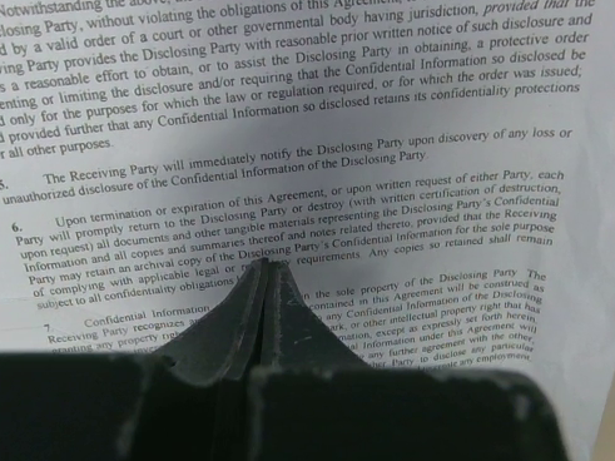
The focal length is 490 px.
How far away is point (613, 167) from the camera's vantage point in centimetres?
15.2

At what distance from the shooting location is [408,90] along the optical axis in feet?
0.438

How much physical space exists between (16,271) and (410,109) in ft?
0.401

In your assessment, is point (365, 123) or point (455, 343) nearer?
point (365, 123)

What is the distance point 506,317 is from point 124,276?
0.413 ft

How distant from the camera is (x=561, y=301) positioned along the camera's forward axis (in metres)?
0.170

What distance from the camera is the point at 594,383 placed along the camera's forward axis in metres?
0.188

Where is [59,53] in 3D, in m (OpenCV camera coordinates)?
(-0.062, -0.044, 0.118)

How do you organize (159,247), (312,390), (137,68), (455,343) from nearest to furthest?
1. (312,390)
2. (137,68)
3. (159,247)
4. (455,343)

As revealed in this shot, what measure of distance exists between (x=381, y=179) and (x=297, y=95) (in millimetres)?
35

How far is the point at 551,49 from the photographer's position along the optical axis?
0.439 feet

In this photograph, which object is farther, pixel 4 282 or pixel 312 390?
pixel 4 282

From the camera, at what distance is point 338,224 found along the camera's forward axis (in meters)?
0.148

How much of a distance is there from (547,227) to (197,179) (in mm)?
110

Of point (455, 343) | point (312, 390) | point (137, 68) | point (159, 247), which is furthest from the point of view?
point (455, 343)

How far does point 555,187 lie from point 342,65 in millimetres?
77

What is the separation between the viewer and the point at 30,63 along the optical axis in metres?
0.118

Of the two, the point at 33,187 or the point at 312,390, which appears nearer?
the point at 312,390

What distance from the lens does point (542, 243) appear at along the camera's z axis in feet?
0.523

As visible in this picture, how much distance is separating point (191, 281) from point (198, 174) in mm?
34

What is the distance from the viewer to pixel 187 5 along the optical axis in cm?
11.8

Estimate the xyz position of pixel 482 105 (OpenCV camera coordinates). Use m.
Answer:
(0.049, -0.035, 0.138)

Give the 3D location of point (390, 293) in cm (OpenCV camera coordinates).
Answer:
(2.7, 2.0, 16.0)
